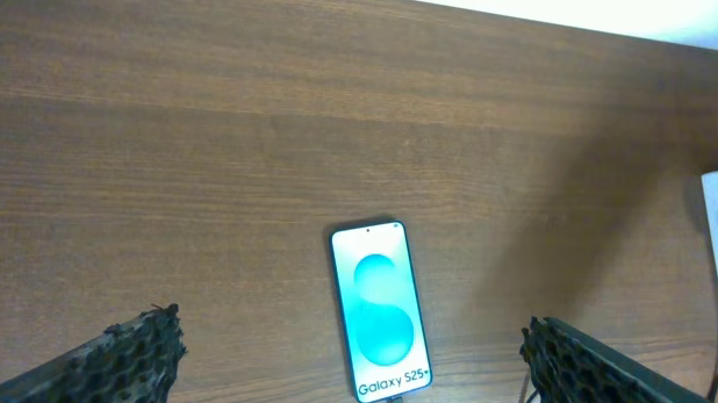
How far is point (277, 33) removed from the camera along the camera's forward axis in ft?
1.236

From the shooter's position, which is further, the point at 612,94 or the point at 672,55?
the point at 672,55

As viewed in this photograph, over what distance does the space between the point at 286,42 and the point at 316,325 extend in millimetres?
277

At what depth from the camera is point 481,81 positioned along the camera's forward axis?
43.5 centimetres

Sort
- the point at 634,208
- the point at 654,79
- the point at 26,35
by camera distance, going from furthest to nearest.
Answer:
the point at 654,79
the point at 634,208
the point at 26,35

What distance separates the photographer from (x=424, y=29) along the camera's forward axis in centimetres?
42.5

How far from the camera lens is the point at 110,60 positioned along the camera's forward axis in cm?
33.1

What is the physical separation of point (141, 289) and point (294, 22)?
0.949ft

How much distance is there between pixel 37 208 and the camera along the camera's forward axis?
0.981ft

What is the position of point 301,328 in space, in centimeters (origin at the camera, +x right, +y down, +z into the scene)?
(-5.1, 11.3, 33.8)

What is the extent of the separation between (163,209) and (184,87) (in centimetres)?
11.3

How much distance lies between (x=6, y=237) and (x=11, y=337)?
0.075m

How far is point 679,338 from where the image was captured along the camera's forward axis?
453 mm

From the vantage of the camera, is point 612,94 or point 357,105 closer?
point 357,105

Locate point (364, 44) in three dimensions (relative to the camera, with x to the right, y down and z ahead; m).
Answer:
(0.006, -0.167, 0.401)

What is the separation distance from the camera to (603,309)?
430 mm

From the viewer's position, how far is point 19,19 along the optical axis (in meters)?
0.317

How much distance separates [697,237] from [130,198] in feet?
2.176

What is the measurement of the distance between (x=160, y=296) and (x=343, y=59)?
282 mm

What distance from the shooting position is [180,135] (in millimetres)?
337

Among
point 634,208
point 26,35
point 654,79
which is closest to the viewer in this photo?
point 26,35

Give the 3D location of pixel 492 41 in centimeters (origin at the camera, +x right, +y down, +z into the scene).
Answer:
(15.9, -19.2, 44.8)

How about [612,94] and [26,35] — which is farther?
[612,94]
